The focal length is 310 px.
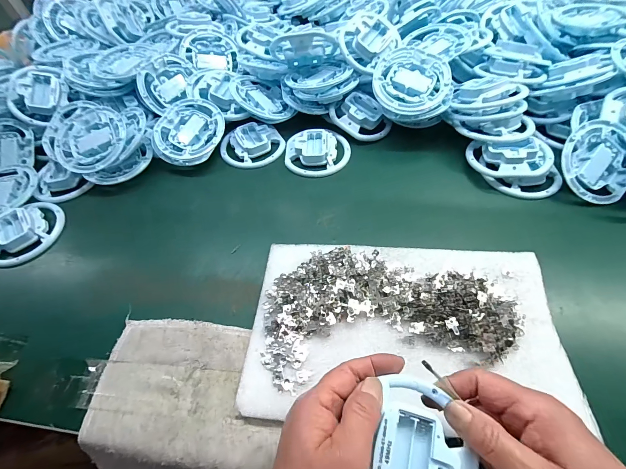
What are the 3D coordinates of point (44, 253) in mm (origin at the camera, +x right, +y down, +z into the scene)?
(-364, 26, 423)

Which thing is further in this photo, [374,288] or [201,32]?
[201,32]

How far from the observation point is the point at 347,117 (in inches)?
19.34

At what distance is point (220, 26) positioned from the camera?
609 mm

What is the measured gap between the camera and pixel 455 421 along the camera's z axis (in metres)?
0.215

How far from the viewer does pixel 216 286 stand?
369 mm

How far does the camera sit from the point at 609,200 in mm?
410

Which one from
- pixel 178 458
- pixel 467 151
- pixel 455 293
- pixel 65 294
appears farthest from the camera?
pixel 467 151

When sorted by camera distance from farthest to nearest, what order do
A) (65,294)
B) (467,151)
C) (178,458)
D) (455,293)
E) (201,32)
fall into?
(201,32), (467,151), (65,294), (455,293), (178,458)

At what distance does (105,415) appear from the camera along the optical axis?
29.8 cm

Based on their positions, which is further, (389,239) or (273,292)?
(389,239)

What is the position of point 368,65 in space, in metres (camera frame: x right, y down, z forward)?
(0.086, -0.259, 0.479)

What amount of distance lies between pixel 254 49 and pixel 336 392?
22.73 inches

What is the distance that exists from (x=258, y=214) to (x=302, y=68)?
27.0 cm

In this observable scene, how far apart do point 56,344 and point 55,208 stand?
22.0 cm

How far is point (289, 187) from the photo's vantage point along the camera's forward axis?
0.449m

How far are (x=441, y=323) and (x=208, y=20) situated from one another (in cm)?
66.7

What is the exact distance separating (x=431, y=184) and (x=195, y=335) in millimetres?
366

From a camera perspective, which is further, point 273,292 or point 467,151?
point 467,151

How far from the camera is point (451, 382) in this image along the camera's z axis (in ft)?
0.777

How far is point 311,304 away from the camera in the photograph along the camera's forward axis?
323 mm

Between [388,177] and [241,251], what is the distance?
0.771 feet

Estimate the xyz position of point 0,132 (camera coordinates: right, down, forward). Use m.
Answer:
(-0.523, -0.171, 0.522)
